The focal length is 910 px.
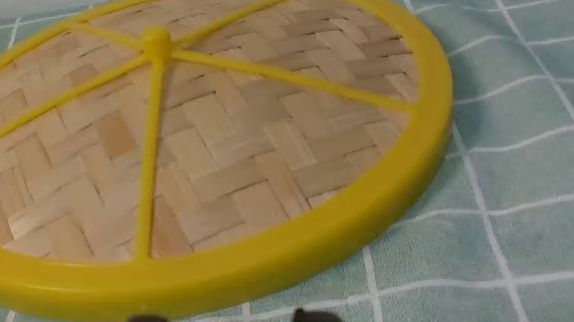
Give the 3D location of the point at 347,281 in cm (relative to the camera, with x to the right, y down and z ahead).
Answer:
(2.2, 4.5, 34.7)

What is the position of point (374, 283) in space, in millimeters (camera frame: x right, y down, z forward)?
(32, 45, 343)

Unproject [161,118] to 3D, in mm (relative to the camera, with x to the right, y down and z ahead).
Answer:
(-55, -18, 394)

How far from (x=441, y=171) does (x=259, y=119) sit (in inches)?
3.13

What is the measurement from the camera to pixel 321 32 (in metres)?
0.45

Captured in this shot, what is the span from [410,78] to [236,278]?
13.9 cm

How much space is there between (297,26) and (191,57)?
62 mm

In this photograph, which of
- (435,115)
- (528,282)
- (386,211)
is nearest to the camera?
(528,282)

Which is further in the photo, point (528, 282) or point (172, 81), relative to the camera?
point (172, 81)

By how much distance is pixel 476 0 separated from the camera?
50.6 centimetres

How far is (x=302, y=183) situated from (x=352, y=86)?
0.07m

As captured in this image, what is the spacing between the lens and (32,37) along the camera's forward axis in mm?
518

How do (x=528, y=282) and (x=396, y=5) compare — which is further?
(x=396, y=5)

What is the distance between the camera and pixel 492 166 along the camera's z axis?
39.0 cm

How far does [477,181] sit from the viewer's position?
384 mm

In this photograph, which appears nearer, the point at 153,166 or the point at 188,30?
the point at 153,166

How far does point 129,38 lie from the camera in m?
0.46

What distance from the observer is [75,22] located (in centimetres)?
52.1

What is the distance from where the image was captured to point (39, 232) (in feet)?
1.19

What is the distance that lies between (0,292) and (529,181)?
0.21 meters

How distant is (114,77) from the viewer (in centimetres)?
42.5

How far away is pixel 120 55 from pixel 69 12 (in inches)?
6.15

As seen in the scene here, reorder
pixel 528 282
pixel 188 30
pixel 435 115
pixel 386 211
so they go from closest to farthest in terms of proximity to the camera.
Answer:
pixel 528 282, pixel 386 211, pixel 435 115, pixel 188 30
